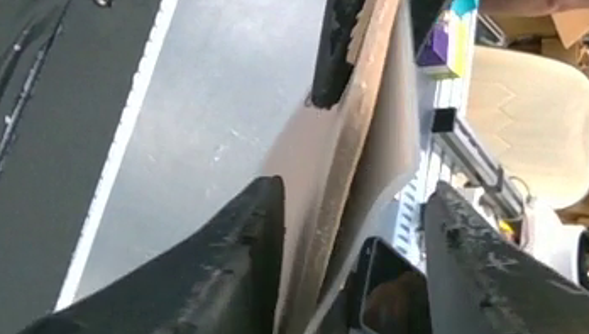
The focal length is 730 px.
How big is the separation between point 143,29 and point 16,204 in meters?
0.13

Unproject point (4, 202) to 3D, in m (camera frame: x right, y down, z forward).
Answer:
(-0.137, 0.016, 0.363)

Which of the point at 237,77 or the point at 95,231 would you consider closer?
the point at 95,231

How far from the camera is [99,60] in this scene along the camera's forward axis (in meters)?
0.41

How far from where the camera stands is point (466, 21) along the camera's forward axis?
87.1cm

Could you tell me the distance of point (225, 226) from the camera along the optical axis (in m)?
0.12

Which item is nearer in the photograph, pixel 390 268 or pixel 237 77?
pixel 237 77

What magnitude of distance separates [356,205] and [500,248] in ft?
0.10

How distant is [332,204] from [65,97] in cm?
29.7

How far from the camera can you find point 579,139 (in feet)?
5.21

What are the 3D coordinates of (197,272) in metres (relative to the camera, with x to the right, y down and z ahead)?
(-0.012, 0.013, 0.096)

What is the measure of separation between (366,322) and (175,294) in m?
0.55

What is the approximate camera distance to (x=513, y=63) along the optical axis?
1677 millimetres

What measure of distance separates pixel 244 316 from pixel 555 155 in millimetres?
1591

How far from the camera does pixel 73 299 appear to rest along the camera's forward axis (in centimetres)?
39.6

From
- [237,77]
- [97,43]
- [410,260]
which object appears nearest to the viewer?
[97,43]

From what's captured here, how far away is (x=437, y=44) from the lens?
72.9 centimetres

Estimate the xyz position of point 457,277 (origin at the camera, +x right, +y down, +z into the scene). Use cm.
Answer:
(2.3, 1.5, 10.2)

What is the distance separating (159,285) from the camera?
0.300 feet

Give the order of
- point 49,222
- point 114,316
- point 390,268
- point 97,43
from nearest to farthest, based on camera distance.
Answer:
point 114,316 < point 49,222 < point 97,43 < point 390,268

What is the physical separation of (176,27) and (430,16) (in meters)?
0.35

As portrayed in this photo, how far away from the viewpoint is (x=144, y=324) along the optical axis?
78 mm
